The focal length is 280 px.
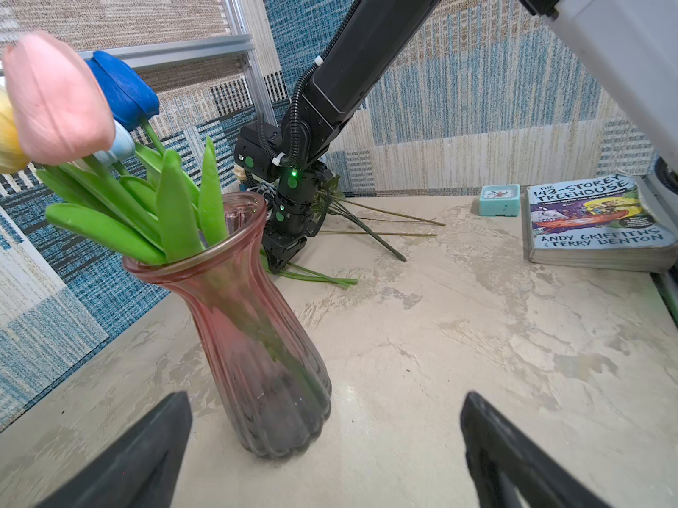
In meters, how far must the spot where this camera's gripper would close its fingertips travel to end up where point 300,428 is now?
0.19

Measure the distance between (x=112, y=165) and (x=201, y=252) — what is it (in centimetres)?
5.8

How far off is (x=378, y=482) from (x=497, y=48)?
627 millimetres

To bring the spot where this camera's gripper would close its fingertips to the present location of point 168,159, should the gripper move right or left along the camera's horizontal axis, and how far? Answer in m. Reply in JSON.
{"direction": "left", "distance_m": 0.065}

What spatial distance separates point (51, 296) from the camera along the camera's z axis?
43.1 cm

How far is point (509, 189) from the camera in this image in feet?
1.74

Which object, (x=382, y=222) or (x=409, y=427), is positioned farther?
(x=382, y=222)

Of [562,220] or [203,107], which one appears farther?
[203,107]

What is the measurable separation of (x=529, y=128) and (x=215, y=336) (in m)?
0.63

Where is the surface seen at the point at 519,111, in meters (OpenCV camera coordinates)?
(0.335, -0.249, 0.544)

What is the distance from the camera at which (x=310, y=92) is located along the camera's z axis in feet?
1.04

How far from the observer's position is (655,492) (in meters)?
0.21

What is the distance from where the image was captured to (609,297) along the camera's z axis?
1.116 ft

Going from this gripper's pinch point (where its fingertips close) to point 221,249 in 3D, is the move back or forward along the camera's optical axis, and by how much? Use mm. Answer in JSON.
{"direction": "forward", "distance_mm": 66}

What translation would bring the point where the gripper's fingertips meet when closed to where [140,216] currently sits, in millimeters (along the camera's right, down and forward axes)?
(-101, -67, 52)

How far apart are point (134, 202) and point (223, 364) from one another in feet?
0.42

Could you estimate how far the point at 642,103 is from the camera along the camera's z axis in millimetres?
231

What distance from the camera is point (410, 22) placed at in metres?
0.26

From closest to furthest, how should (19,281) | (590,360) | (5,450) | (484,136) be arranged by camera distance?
(590,360) < (5,450) < (19,281) < (484,136)

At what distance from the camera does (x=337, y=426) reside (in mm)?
286

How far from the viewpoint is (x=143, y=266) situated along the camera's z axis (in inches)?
6.17

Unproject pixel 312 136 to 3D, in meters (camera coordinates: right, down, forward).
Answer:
(-0.034, -0.134, 0.343)

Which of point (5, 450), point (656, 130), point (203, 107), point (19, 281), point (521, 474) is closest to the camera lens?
point (521, 474)

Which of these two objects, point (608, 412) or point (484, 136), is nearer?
point (608, 412)

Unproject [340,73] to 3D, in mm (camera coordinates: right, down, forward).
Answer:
(1, -180, 299)

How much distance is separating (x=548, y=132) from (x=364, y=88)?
1.424 ft

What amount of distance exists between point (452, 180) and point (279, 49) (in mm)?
506
